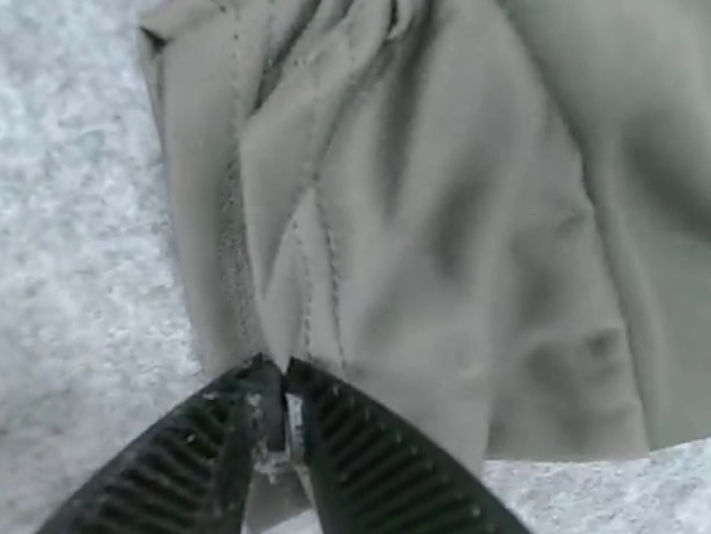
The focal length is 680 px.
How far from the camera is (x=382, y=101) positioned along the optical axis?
12.1 centimetres

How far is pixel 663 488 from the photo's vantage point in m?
0.204

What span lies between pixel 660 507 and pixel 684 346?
0.248 feet

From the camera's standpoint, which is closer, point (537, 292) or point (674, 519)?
point (537, 292)

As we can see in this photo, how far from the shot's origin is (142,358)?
0.455ft

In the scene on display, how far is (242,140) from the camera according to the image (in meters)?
0.115

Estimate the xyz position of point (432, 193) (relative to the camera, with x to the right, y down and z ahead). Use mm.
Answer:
(14, -14, 128)

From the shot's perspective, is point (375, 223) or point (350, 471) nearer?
point (350, 471)

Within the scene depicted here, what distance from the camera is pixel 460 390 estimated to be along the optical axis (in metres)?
0.147

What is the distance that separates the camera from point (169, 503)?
0.091 meters

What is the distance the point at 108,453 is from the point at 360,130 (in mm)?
89

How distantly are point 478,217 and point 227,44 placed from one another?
57mm

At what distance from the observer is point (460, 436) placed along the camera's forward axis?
151 millimetres

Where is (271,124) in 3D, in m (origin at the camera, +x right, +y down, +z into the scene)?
(-0.014, -0.024, 0.114)

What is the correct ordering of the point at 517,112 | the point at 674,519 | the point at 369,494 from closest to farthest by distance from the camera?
the point at 369,494 → the point at 517,112 → the point at 674,519

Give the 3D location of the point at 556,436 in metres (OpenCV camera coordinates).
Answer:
(0.046, 0.039, 0.159)

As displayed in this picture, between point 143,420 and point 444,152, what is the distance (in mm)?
85

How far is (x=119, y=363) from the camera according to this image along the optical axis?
13.8 centimetres

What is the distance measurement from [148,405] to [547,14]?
109 mm

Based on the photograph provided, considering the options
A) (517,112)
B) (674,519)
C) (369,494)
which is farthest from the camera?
(674,519)

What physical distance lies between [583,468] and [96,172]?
14.7cm

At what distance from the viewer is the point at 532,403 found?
0.509ft

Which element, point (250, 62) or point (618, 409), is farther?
point (618, 409)
